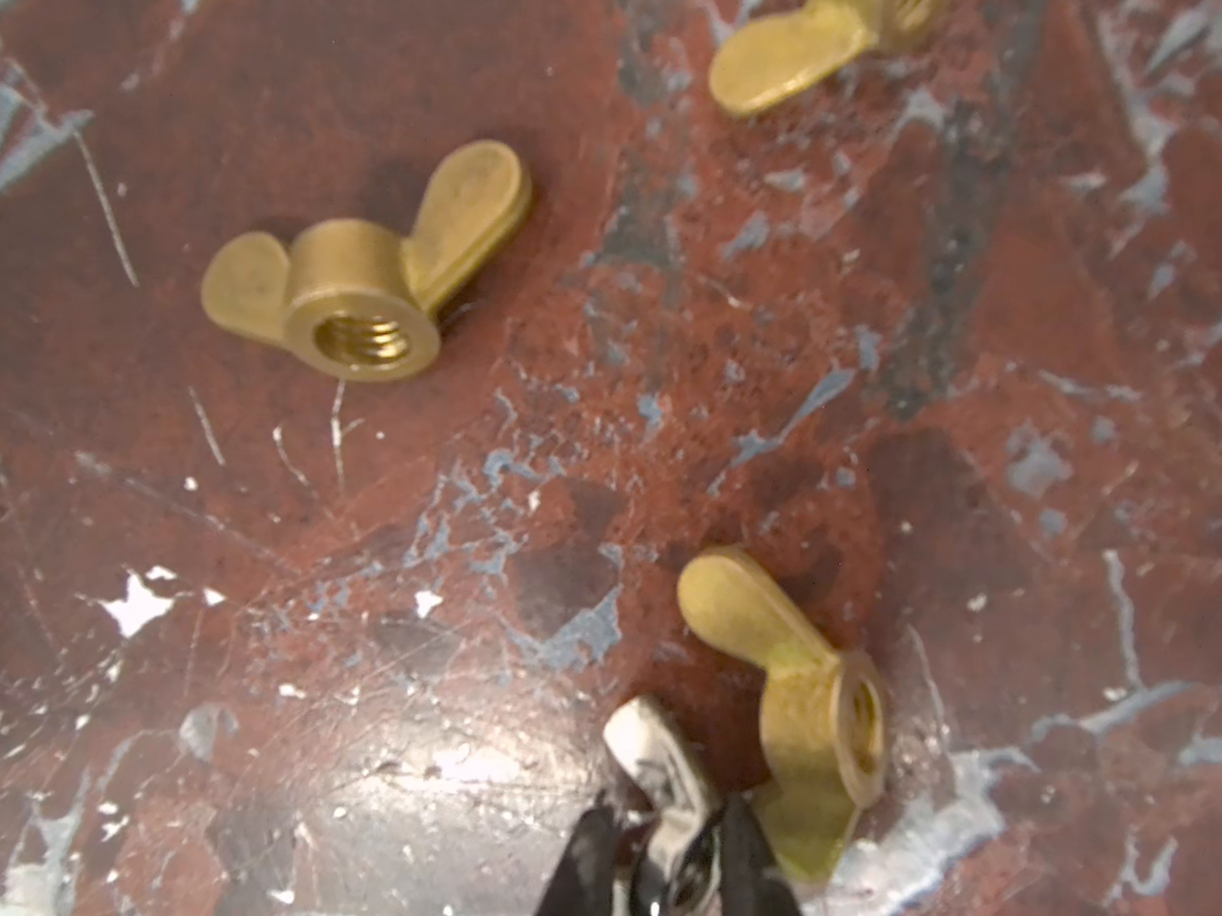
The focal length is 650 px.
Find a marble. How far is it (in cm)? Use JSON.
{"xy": [1104, 334], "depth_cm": 8.6}
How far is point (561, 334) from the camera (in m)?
0.094
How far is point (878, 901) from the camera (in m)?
0.104
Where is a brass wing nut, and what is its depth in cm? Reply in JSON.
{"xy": [342, 298], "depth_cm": 7.8}
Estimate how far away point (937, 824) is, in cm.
10.0
